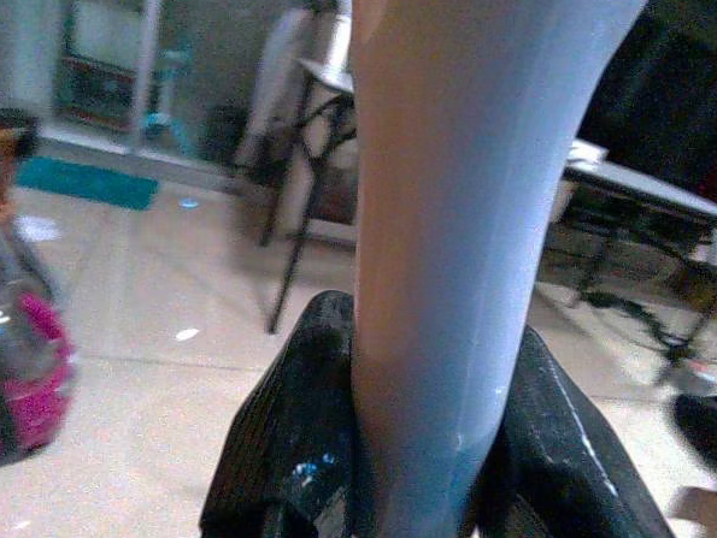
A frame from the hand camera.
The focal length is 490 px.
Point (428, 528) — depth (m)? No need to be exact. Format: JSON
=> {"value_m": 0.07}
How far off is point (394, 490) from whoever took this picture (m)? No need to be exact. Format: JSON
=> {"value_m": 0.06}
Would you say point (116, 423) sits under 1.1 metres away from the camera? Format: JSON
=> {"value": true}
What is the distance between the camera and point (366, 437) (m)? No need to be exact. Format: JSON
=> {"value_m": 0.06}
